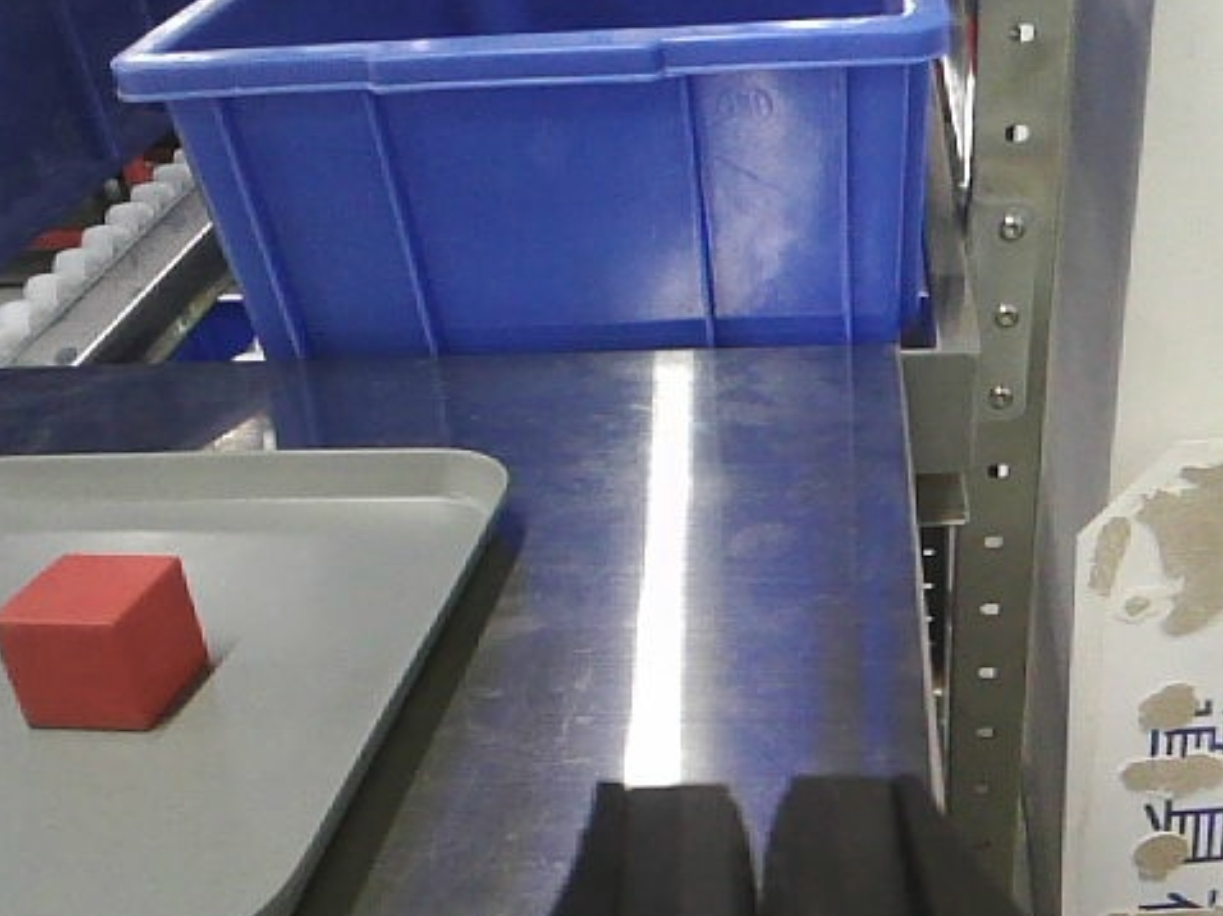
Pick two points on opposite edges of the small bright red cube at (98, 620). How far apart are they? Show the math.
True size ≈ 4.9 cm
Endpoints: (98, 553), (98, 730)
Size in pixels = 730 − 553 = 177 px
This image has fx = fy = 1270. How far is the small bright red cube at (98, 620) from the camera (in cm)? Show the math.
Distance = focal length × true size ÷ size in pixels = 1270 × 4.9 ÷ 177 = 35.2 cm
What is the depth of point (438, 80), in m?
0.520
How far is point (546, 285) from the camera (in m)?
0.581
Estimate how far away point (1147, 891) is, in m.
0.981
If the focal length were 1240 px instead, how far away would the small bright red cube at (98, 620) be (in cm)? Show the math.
Distance = focal length × true size ÷ size in pixels = 1240 × 4.9 ÷ 177 = 34.3 cm
